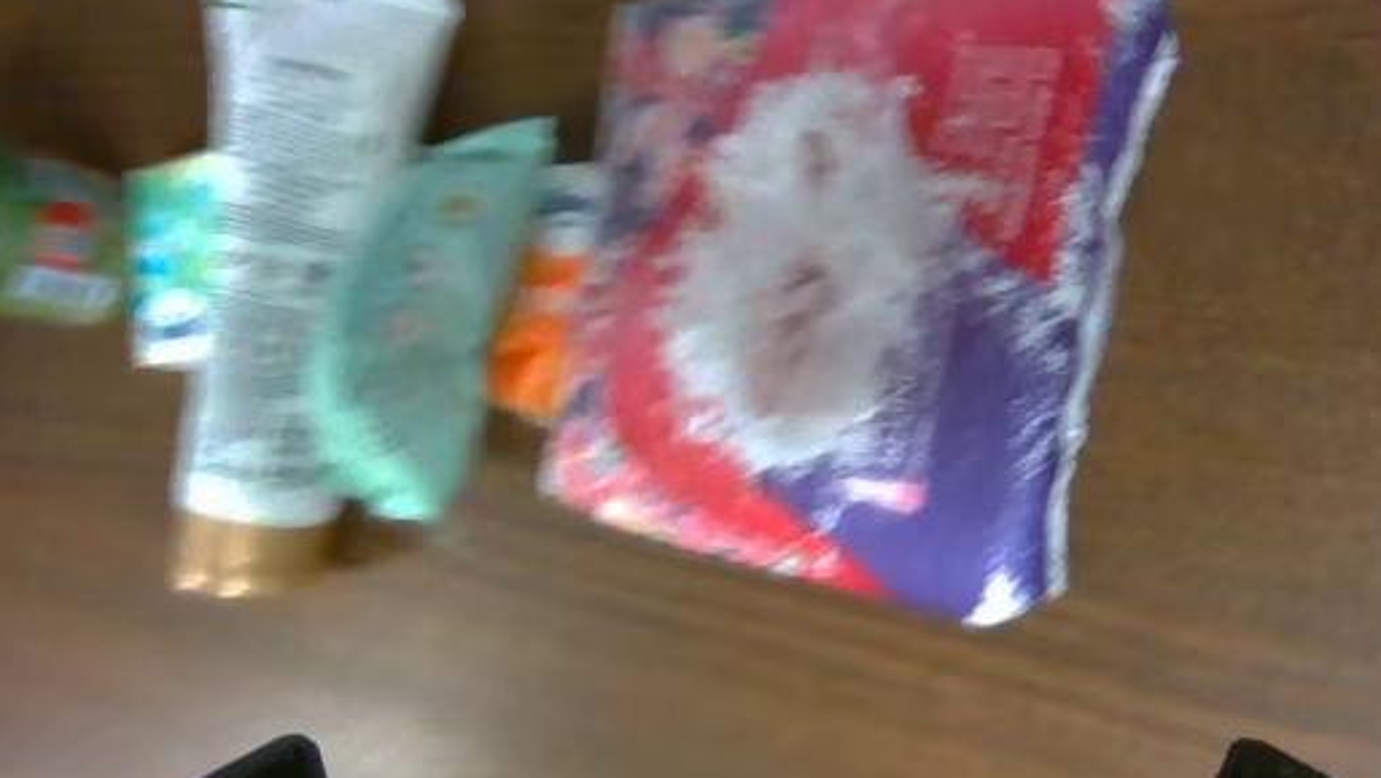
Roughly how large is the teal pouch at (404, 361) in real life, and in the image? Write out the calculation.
Real size ~ 11.4 cm
Edges: (367, 507), (461, 142)
Size in the image = sqrt((461 - 367)**2 + (507 - 142)**2) = 377 px
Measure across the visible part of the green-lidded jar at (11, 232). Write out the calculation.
Real size ~ 6.0 cm
Edges: (3, 313), (20, 158)
Size in the image = sqrt((20 - 3)**2 + (313 - 158)**2) = 156 px
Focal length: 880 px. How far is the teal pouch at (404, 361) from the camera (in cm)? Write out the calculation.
Depth = focal length * real size / size in the image = 880 * 11.4 / 377 = 26.6 cm
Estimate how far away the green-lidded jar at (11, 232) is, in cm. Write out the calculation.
Depth = focal length * real size / size in the image = 880 * 6.0 / 156 = 33.8 cm
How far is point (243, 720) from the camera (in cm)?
34.8
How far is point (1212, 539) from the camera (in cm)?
21.2
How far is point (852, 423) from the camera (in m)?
0.184
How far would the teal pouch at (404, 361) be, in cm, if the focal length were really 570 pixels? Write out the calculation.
Depth = focal length * real size / size in the image = 570 * 11.4 / 377 = 17.2 cm
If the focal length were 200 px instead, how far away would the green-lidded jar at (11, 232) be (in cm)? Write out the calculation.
Depth = focal length * real size / size in the image = 200 * 6.0 / 156 = 7.7 cm
